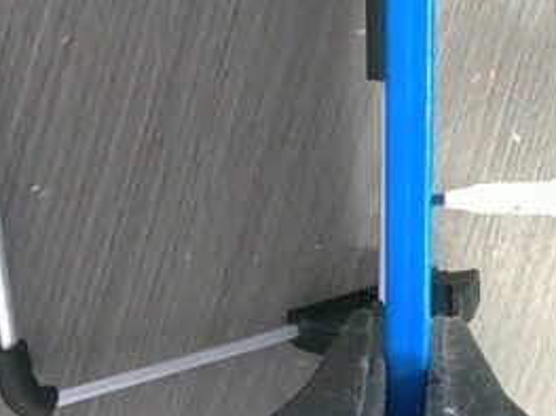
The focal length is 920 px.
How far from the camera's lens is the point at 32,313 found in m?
0.286

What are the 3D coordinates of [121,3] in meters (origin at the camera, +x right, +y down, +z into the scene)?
(-0.045, -0.061, 0.282)

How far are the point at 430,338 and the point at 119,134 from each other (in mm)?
184

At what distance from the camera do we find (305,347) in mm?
332

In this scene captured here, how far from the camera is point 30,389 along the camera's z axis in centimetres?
28.7

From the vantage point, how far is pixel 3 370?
0.925 ft

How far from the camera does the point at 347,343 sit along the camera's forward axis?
0.127 meters

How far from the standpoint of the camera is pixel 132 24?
0.285 m

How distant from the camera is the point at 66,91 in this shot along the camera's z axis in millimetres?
280

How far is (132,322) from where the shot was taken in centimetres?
30.2

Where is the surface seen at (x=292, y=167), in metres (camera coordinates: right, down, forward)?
(0.007, -0.014, 0.320)

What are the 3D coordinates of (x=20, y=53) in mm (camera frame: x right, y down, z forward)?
(-71, -43, 272)

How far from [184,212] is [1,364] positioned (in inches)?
2.80

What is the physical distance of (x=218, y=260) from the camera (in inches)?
12.30
